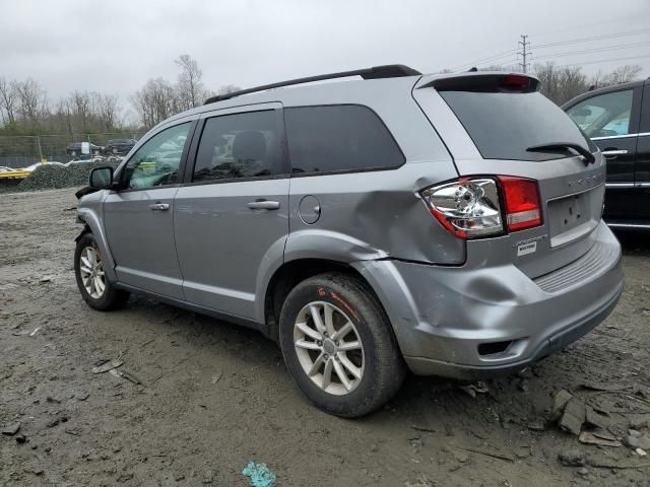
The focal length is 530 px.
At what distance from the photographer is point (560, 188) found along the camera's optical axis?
2619 mm

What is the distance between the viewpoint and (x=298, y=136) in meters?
3.09

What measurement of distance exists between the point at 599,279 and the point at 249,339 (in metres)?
2.55

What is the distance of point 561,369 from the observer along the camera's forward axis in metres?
3.37

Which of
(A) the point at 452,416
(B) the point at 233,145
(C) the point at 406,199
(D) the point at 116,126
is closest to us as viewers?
(C) the point at 406,199

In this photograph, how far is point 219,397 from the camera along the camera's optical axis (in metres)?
3.30

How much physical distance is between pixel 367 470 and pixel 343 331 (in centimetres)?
69

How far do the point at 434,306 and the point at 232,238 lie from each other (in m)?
1.46

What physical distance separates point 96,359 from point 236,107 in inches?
84.8

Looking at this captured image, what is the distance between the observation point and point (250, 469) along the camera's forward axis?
2590mm

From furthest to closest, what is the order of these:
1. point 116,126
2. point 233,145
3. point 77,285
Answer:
point 116,126
point 77,285
point 233,145

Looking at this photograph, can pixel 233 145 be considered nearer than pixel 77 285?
Yes

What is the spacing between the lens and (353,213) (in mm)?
2643

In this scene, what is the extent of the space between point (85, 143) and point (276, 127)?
121 feet

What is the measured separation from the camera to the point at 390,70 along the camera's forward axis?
291 cm

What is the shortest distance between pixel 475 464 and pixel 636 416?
3.26 ft

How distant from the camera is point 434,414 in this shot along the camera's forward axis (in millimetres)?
2971

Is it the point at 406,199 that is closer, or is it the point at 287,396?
the point at 406,199

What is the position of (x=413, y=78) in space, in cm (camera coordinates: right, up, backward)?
(47, 86, -277)

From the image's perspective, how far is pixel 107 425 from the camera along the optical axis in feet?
9.94

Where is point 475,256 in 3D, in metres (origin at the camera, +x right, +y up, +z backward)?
(0.67, -0.06, -2.33)

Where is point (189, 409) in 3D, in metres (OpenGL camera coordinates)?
(-0.81, -1.00, -3.17)
